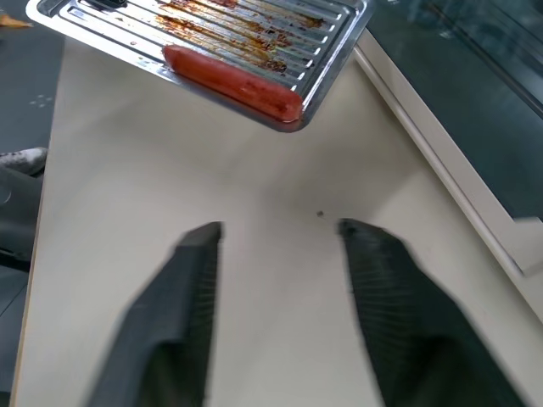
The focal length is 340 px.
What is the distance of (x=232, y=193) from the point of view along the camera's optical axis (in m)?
0.223

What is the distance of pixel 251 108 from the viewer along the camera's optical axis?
190mm

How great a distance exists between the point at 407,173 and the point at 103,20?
0.227 meters

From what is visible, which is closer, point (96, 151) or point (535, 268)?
point (535, 268)

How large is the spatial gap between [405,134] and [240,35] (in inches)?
5.54

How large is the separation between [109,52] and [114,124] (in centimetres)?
6.6

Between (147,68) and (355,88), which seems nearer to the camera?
(147,68)

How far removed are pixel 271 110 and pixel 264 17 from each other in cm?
8.6

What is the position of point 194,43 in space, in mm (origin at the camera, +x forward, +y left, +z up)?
(209, 46, 101)

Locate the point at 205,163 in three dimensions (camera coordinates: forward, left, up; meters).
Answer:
(0.236, 0.043, 0.028)

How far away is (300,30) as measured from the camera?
8.64 inches

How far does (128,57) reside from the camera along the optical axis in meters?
0.197

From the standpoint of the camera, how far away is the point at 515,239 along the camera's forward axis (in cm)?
17.4

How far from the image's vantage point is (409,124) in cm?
22.9

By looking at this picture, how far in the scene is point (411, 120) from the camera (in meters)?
0.229

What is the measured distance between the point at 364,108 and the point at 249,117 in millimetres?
120

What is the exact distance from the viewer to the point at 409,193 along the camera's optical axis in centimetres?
23.1

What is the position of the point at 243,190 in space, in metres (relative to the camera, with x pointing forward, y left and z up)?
(0.226, 0.016, 0.009)

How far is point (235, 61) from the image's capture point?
0.667ft

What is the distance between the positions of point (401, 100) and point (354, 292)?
0.186 m
